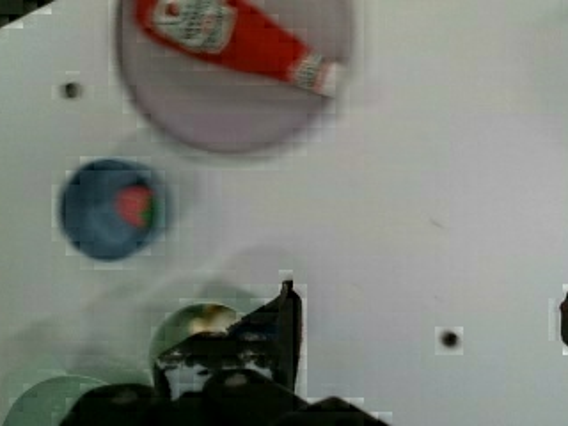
the spot at x=506, y=249 depth estimate = 569 mm
depth to the spot at x=338, y=382 = 568 mm
the spot at x=522, y=247 range from camera = 568 mm
the spot at x=419, y=130 camera range = 573 mm
camera range to the spot at x=11, y=299 = 580 mm
Distance (the spot at x=506, y=249, the spot at x=419, y=130) = 157 mm
dist the spot at x=522, y=247 to the spot at x=11, y=299 = 532 mm
the spot at x=105, y=100 distance from lens = 564 mm
